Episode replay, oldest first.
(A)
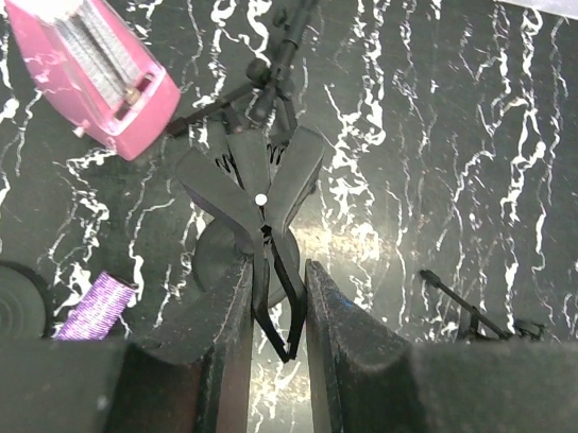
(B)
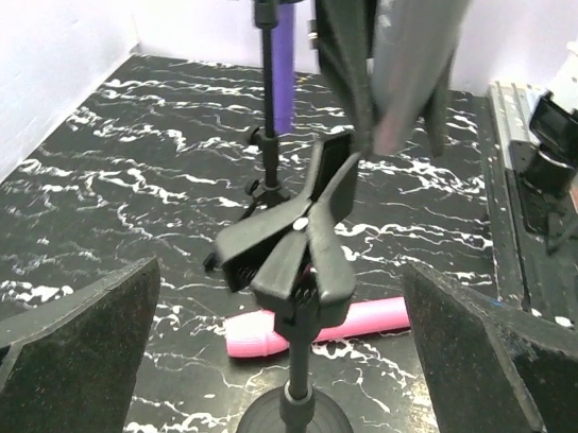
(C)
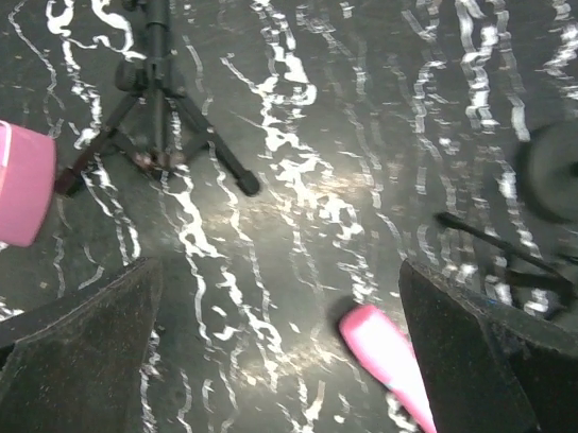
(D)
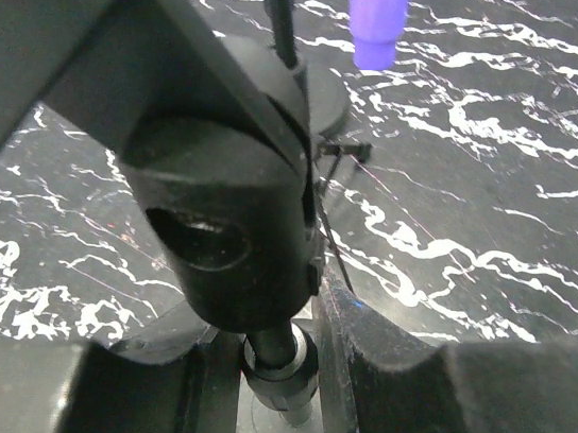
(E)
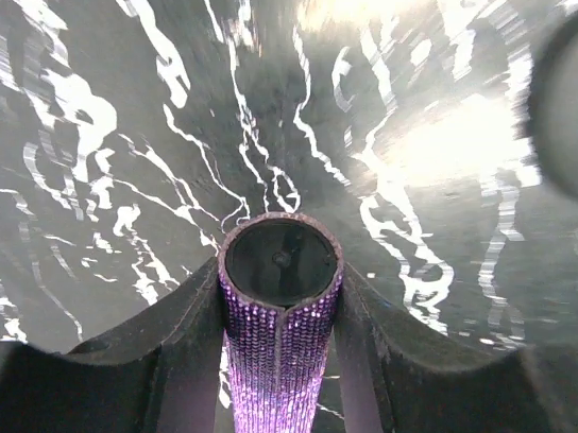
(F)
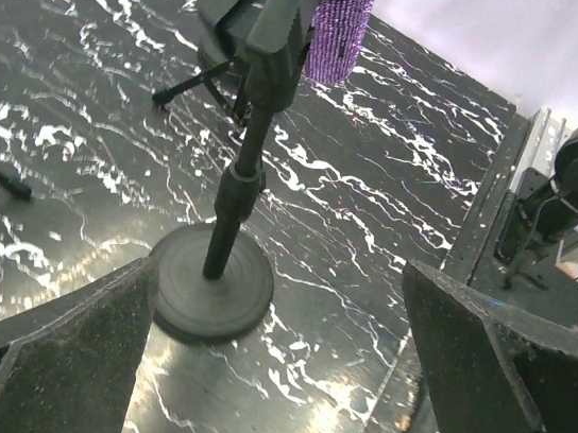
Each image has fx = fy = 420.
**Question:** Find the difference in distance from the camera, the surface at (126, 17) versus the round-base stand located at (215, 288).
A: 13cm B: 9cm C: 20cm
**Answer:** C

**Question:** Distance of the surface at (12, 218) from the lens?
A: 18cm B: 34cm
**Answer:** B

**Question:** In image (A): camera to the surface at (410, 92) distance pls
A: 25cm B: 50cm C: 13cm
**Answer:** B

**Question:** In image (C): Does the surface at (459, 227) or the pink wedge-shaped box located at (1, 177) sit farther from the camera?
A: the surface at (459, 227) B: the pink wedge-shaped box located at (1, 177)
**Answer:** A

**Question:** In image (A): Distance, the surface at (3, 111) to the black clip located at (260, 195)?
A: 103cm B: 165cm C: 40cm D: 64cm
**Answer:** C

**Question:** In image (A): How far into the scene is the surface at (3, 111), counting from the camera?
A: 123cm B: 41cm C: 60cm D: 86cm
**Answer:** B

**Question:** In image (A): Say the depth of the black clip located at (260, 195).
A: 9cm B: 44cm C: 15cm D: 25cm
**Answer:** C

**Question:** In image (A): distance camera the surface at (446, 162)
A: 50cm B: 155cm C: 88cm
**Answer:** A

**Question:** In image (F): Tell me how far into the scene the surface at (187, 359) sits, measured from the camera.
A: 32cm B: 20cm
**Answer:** A

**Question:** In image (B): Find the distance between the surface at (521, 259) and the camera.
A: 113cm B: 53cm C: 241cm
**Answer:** B

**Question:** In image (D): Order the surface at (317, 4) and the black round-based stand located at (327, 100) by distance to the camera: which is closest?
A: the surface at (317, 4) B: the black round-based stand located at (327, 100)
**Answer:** B

